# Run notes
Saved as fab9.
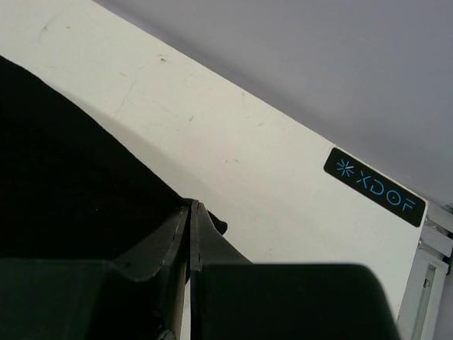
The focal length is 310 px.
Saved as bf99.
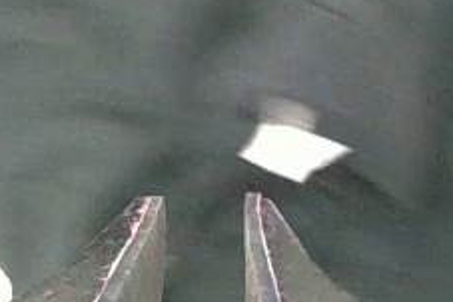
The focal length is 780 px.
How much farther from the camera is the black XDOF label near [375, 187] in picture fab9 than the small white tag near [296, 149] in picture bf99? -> 12.3 centimetres
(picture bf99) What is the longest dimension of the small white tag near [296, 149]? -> 2.0 centimetres
